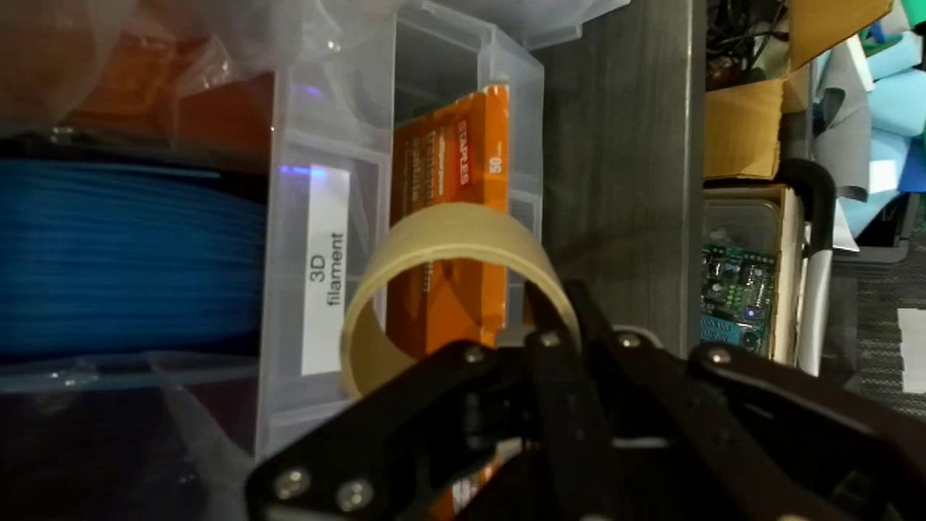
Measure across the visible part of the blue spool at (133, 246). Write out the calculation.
Physical size ≈ 6.8 cm
Opposite edges: (133, 163), (133, 352)
Size in pixels = 352 - 163 = 189 px
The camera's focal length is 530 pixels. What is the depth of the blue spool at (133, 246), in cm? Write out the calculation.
Depth = focal length · physical size / size in pixels = 530 · 6.8 / 189 = 19.1 cm
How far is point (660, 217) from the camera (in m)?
0.287
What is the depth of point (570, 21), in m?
0.311
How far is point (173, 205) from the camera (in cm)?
19.9
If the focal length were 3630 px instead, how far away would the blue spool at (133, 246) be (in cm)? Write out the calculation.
Depth = focal length · physical size / size in pixels = 3630 · 6.8 / 189 = 130.6 cm
